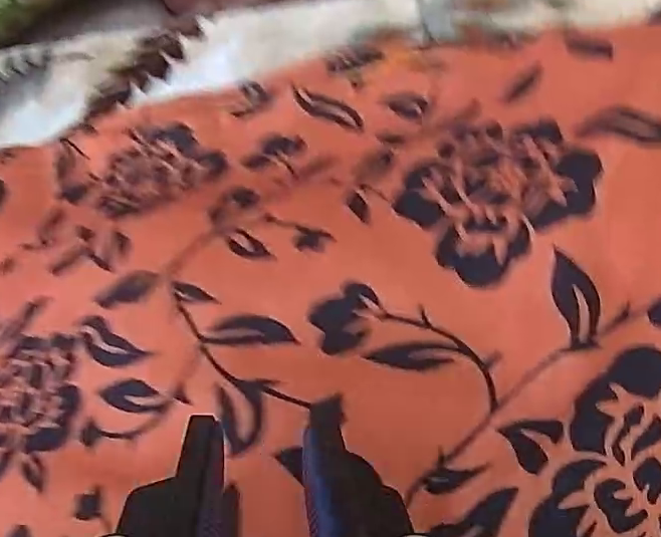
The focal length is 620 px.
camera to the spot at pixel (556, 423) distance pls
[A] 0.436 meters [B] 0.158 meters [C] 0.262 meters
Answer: [B]
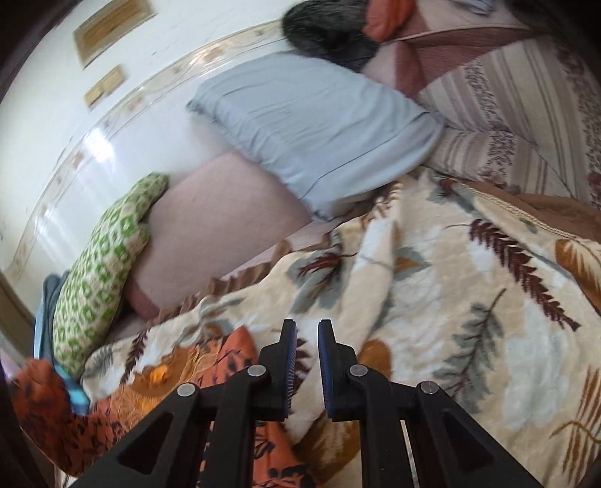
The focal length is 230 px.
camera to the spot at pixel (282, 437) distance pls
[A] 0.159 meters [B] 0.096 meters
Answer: [A]
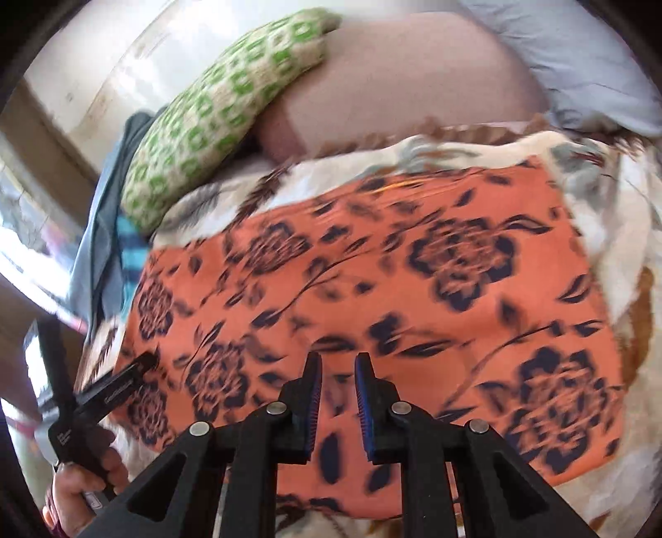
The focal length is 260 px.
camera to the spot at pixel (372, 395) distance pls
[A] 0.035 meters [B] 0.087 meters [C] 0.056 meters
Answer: [B]
